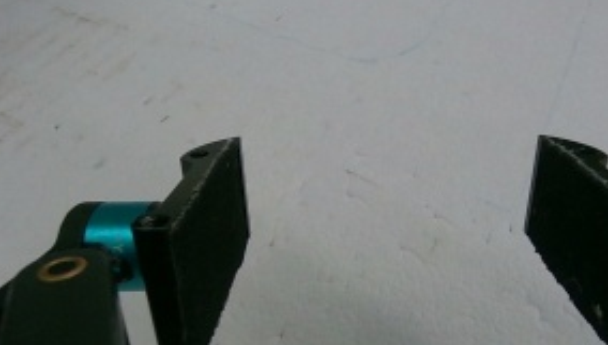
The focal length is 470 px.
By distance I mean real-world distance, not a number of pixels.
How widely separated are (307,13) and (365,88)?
68mm

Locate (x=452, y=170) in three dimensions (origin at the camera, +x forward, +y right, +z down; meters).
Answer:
(0.182, 0.060, -0.001)

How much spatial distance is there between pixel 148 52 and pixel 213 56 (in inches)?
1.26

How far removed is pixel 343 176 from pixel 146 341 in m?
0.089

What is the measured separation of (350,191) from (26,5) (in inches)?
8.41

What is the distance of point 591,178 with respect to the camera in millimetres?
85

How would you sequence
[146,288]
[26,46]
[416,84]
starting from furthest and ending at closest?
[26,46], [416,84], [146,288]

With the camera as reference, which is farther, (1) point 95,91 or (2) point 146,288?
(1) point 95,91

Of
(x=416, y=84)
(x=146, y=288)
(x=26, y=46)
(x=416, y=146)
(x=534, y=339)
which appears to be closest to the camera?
(x=146, y=288)

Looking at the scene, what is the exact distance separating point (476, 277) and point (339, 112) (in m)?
0.093

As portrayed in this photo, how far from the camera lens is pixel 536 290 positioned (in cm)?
14.7

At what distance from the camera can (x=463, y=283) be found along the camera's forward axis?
0.151 m

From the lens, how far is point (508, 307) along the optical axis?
14.4 centimetres

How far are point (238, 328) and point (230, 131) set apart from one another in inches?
3.43

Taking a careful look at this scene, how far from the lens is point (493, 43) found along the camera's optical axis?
0.235 meters

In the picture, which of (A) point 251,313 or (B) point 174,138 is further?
(B) point 174,138

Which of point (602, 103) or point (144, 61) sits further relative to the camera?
point (144, 61)

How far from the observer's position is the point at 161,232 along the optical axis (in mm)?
74

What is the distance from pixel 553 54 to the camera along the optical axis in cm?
22.8

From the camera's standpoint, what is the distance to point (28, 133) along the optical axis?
206 millimetres

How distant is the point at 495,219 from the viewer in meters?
0.166

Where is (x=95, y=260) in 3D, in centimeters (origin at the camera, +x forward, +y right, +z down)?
(7.5, -3.2, 1.4)

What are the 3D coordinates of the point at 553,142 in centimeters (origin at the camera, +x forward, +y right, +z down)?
(9.9, 5.5, -0.7)
